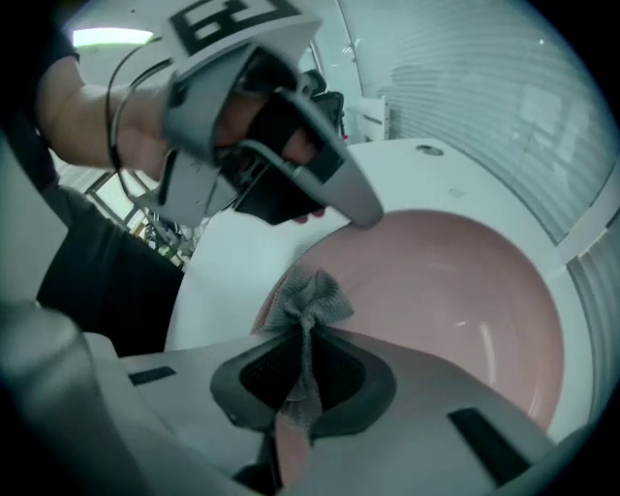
Query: I want to know how far the bunched grey cloth at [311, 295] is from the camera. Give it in inches. Just the number.
Result: 4.0
Query: What's the distance to pixel [370, 205] from the camera position in inches? Just the number.
Result: 4.3
Query: Taking 8 inches as the threshold, is pixel [362, 176] beyond it from the camera?
Result: no
Query: Could you tell me how far apart the bunched grey cloth at [311, 295] and pixel [323, 294] really are in inches? Just the number.
Result: 0.3
